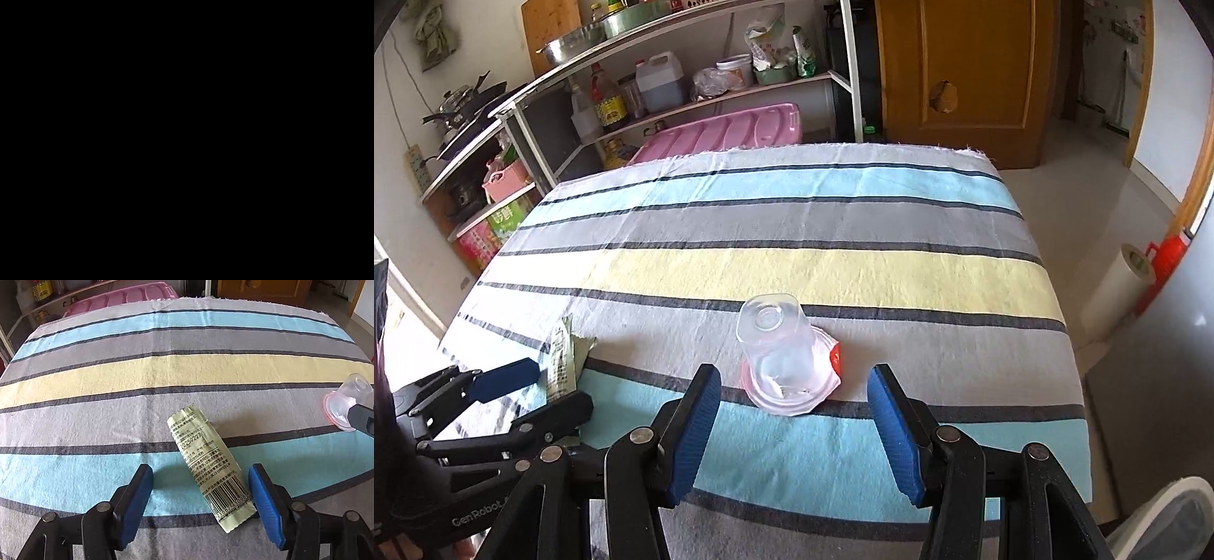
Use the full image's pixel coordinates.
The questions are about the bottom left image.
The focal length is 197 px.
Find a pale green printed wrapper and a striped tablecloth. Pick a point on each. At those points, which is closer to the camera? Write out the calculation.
Pale green printed wrapper: pixel (212, 464), depth: about 11.4 cm
Striped tablecloth: pixel (139, 371), depth: about 17.5 cm
Comparison: 11.4 < 17.5
Closer to the camera: pale green printed wrapper
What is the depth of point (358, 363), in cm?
21.1
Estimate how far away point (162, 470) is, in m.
0.124
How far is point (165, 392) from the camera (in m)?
0.162
